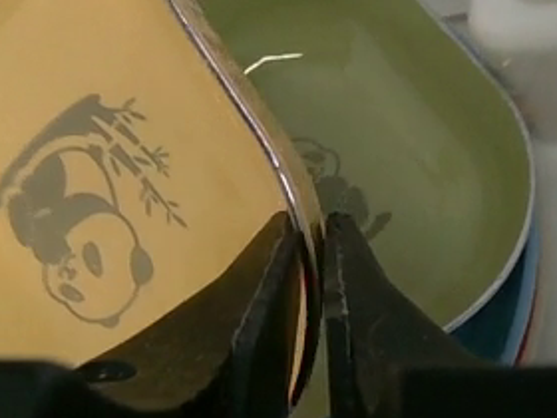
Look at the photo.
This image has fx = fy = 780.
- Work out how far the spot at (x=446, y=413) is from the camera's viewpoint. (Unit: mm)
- about 33 mm
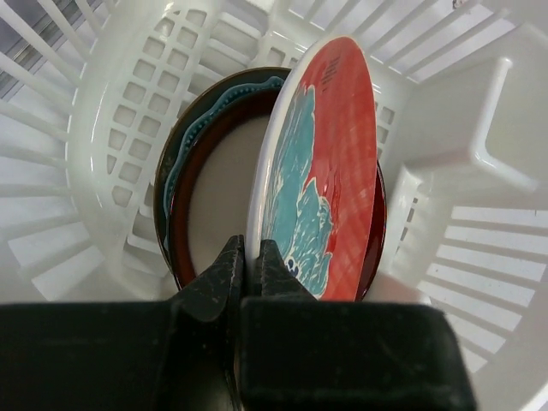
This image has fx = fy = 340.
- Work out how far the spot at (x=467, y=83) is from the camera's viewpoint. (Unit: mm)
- about 289 mm
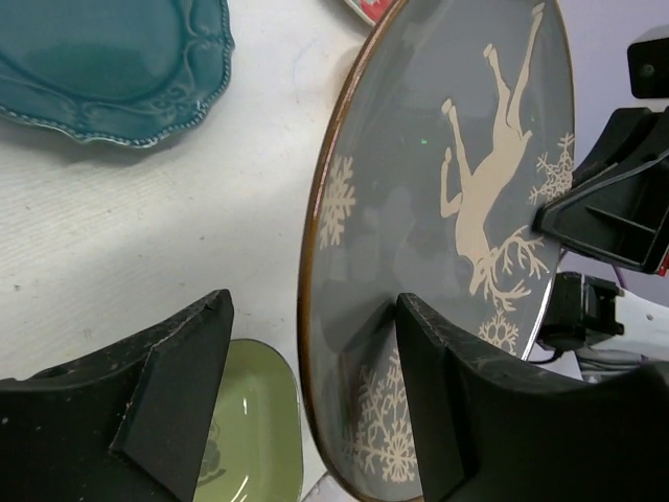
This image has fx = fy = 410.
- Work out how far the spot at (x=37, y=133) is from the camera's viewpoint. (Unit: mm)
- about 244 mm
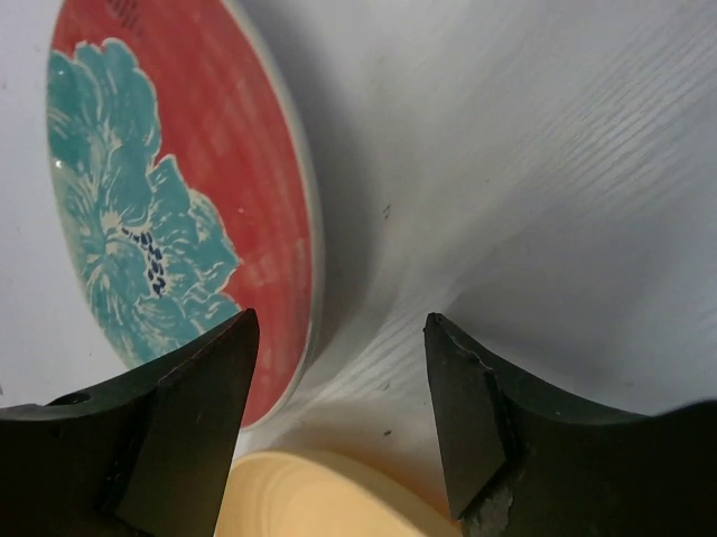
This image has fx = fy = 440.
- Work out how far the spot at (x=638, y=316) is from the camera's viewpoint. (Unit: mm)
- about 113 mm
